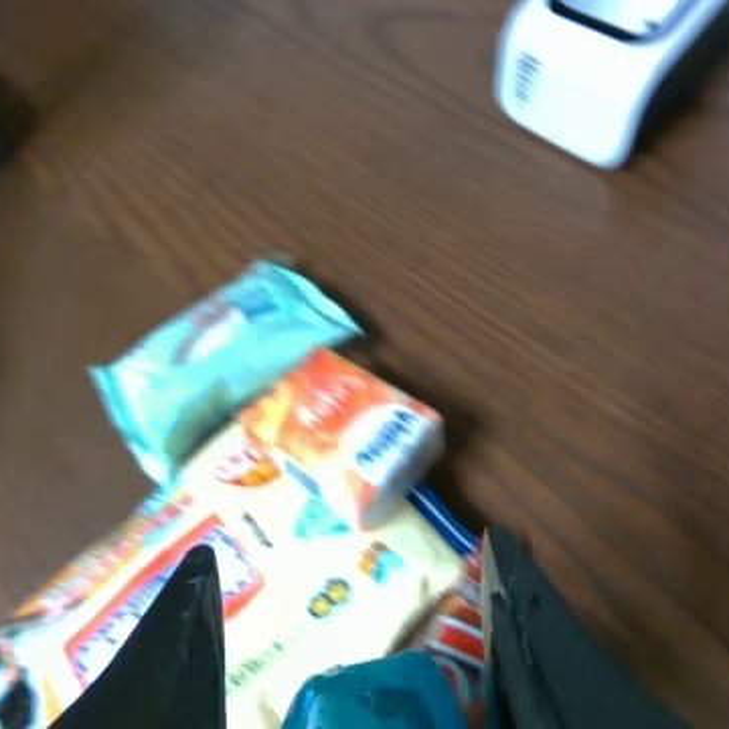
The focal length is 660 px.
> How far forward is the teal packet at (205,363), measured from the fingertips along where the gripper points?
About 8.4in.
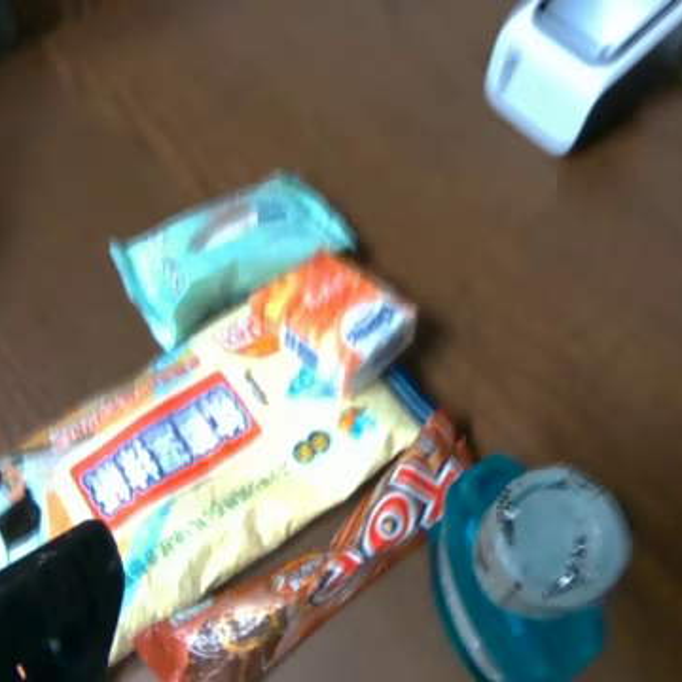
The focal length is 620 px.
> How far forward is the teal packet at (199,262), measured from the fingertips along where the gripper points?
About 9.8in.
